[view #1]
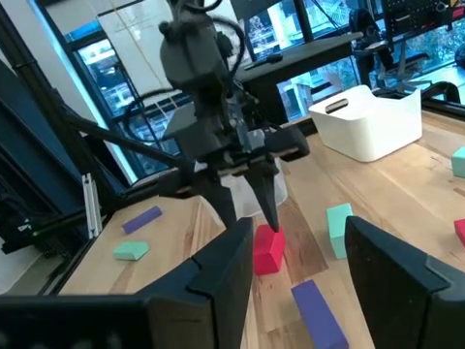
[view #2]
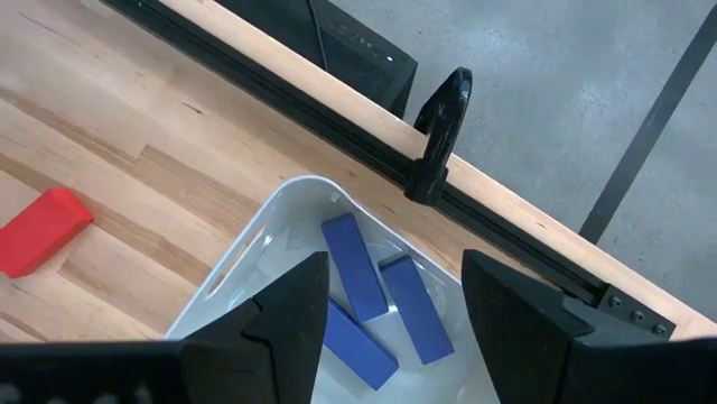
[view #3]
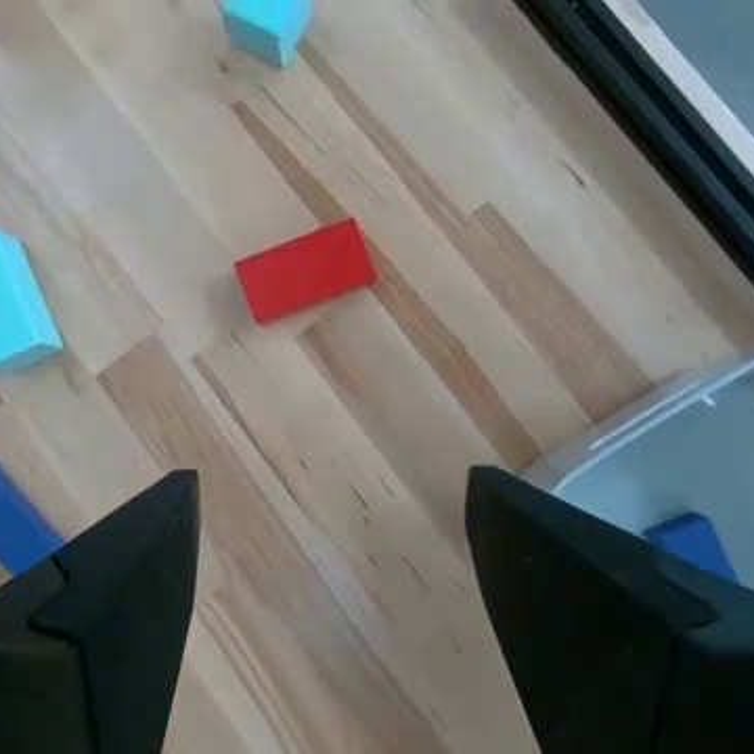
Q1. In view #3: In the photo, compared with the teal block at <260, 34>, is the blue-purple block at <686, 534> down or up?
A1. down

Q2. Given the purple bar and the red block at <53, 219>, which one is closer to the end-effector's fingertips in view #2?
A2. the purple bar

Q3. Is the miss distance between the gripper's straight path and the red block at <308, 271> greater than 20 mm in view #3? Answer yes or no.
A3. no

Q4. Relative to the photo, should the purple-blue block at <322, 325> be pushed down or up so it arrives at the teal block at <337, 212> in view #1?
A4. up

